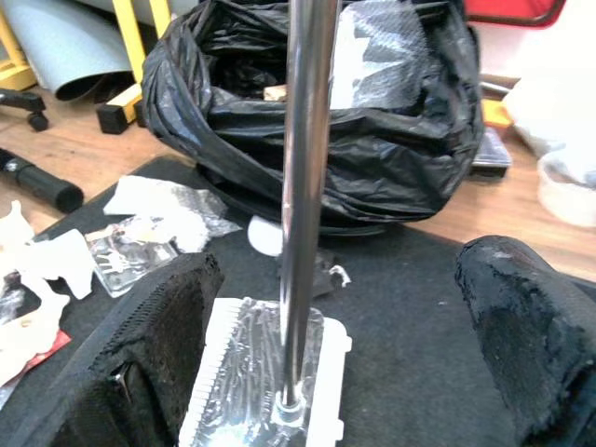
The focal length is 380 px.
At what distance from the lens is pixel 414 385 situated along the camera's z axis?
0.409 meters

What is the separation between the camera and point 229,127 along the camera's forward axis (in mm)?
511

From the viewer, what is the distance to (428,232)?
23.26 inches

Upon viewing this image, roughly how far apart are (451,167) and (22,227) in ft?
2.231

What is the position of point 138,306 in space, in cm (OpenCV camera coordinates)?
(-2.9, 1.7, 7.1)

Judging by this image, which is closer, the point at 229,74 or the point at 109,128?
the point at 229,74

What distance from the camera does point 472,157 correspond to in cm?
46.0

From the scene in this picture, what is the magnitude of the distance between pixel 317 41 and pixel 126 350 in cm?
10.3

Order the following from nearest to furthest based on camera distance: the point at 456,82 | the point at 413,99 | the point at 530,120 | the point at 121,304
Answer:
the point at 121,304 → the point at 456,82 → the point at 413,99 → the point at 530,120

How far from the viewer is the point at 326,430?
1.048ft

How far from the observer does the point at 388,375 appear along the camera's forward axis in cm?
41.8

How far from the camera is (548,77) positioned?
0.773m

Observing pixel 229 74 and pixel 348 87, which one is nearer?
pixel 348 87

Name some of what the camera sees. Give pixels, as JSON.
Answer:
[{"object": "pole", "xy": [304, 186]}]

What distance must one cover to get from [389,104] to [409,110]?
0.032 metres

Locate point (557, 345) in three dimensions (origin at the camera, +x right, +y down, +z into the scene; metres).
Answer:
(0.043, 0.021, 0.063)

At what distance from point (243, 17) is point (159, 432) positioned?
68.0cm

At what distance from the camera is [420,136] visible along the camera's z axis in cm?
44.6
